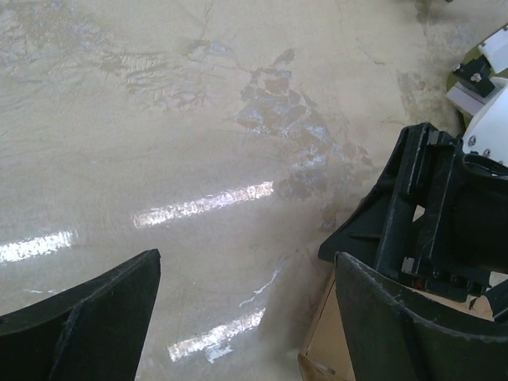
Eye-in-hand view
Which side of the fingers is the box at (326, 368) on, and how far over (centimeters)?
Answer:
right: 5.4
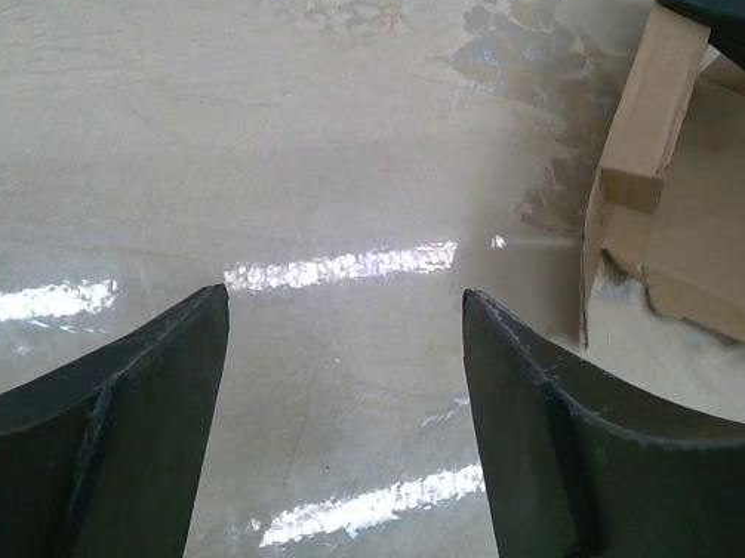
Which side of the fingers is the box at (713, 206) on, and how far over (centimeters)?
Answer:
right: 19.6
